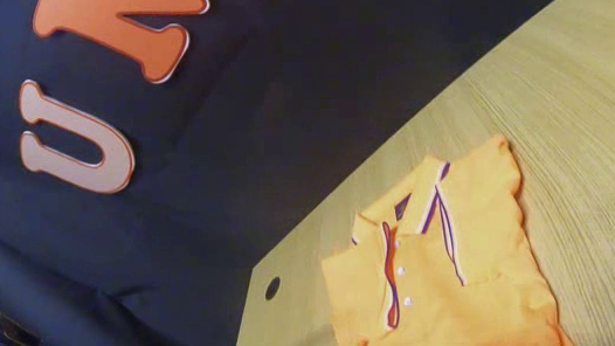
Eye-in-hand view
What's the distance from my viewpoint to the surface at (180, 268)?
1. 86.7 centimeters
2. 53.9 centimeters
1.
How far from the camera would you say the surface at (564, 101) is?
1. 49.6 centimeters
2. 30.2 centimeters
2.
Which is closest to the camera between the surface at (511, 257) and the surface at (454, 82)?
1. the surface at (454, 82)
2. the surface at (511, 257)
2.
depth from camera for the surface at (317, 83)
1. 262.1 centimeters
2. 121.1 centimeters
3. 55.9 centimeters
3.
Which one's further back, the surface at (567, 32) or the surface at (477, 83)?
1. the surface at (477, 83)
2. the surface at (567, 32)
1.
